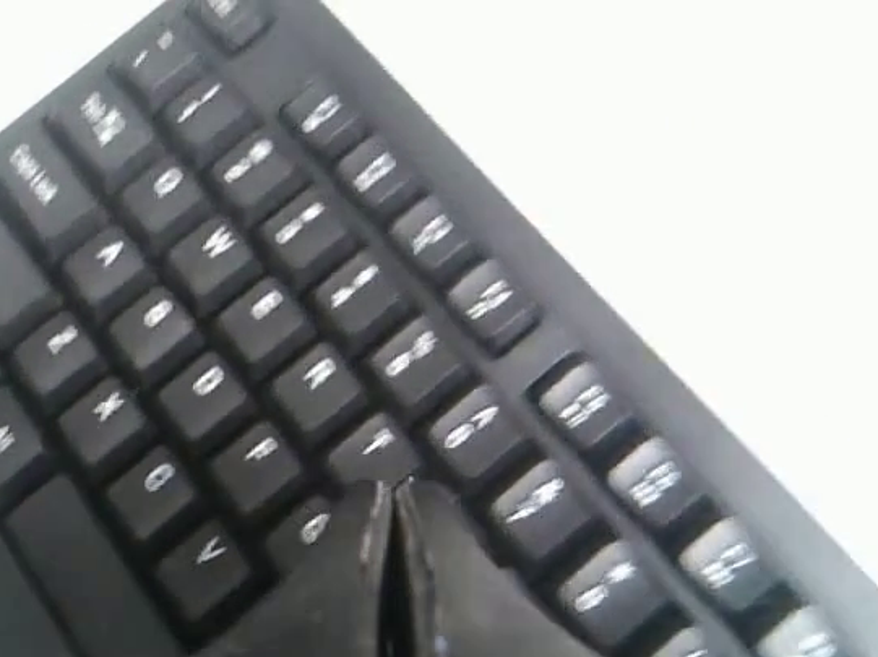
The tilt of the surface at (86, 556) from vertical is 79 degrees.
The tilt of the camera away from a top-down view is 17 degrees.
